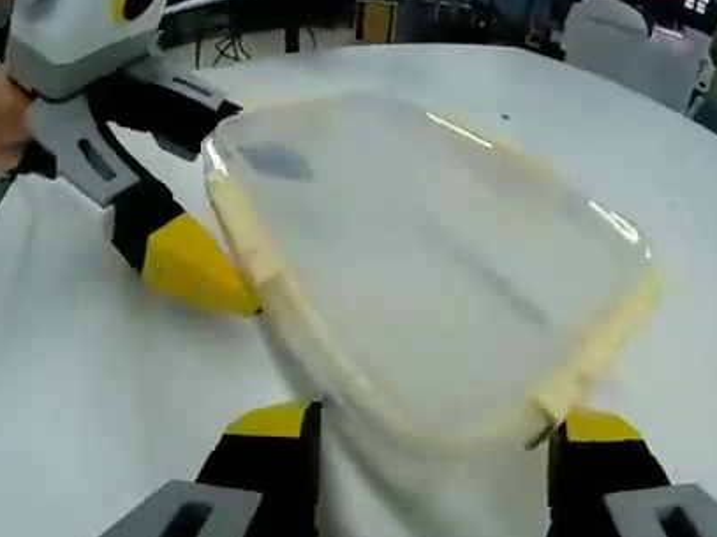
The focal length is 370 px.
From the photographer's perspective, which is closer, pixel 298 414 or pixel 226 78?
pixel 298 414

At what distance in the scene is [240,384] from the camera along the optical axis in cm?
14.5

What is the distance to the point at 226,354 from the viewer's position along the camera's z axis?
0.16 meters

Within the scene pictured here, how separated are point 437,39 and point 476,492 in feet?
18.95

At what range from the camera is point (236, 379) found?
0.15 m

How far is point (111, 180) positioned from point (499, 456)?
17.9 centimetres

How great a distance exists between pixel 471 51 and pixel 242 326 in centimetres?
85.2

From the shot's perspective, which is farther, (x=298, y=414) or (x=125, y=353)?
(x=125, y=353)

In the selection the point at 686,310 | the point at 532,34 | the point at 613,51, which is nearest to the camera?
the point at 686,310

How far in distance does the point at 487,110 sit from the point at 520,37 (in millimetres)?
5004

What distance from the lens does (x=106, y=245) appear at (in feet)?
0.70

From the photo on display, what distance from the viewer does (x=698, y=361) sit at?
0.13 meters

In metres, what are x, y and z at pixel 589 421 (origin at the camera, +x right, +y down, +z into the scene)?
(0.062, 0.045, 0.083)

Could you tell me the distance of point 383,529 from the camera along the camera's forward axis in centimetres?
10.2

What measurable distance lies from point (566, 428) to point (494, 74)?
63.7cm

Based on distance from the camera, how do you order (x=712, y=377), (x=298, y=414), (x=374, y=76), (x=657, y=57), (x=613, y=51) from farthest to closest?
(x=613, y=51) → (x=657, y=57) → (x=374, y=76) → (x=712, y=377) → (x=298, y=414)

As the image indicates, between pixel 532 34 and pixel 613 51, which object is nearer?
pixel 613 51

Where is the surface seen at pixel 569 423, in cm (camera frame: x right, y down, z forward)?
(5.6, 4.5, 8.5)

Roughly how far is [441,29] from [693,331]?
576.2 cm

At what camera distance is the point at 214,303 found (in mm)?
132

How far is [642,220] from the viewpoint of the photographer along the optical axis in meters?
0.23

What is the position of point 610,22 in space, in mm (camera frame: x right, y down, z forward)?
(1373, -1417, 1409)

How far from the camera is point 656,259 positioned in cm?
19.4
